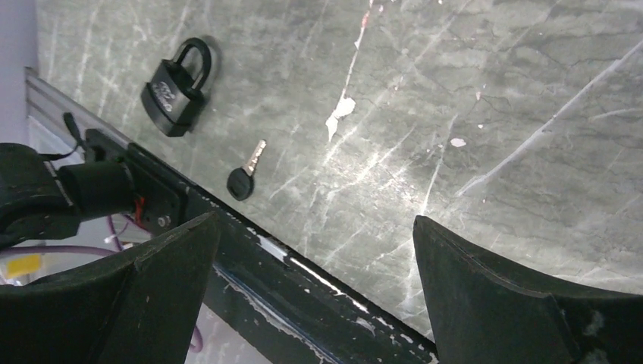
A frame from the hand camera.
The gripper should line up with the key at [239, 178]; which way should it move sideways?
left
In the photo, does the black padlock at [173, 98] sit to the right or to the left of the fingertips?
left
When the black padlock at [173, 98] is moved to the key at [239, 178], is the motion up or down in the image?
down
